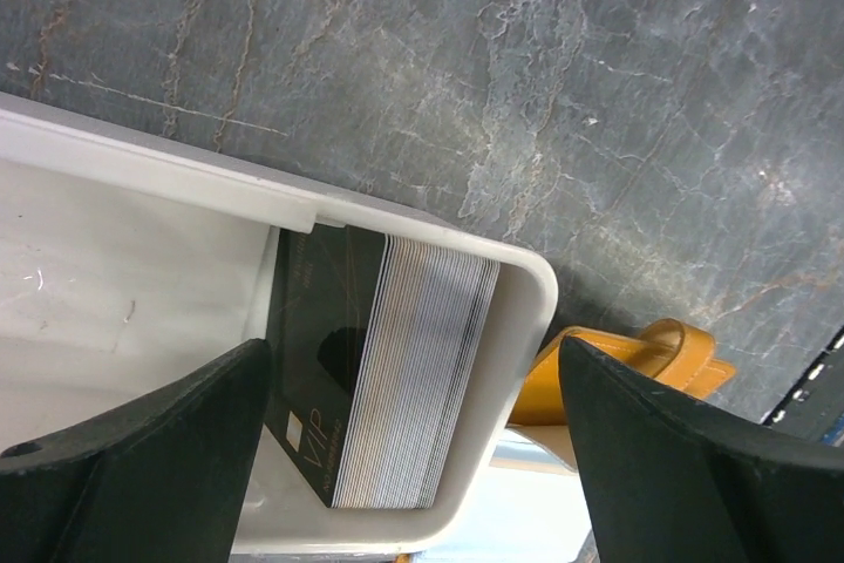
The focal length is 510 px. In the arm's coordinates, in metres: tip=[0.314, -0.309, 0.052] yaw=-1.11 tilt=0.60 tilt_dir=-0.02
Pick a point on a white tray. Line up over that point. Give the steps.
White tray: at (95, 229)
Where the gripper would land: (412, 346)
Error right in the picture ≈ -0.086 m
Error up in the picture ≈ 0.034 m
Picture right, in the arm's axes = (cos(yaw), sin(yaw)) = (cos(-1.11), sin(-1.11)) = (0.445, -0.896)
Picture up, in the arm's axes = (-sin(yaw), cos(yaw)) = (0.896, 0.445)
Move = error right · picture right + error up · picture up = -0.086 · (0.445, -0.896) + 0.034 · (0.896, 0.445) = (-0.008, 0.092) m
Target = tip + move = (0.314, -0.309) + (-0.008, 0.092) = (0.306, -0.217) m
Length of the move = √((-0.008)² + 0.092²) = 0.092 m
Lined up already (within 0.02 m)? 0.092 ≥ 0.02, so no
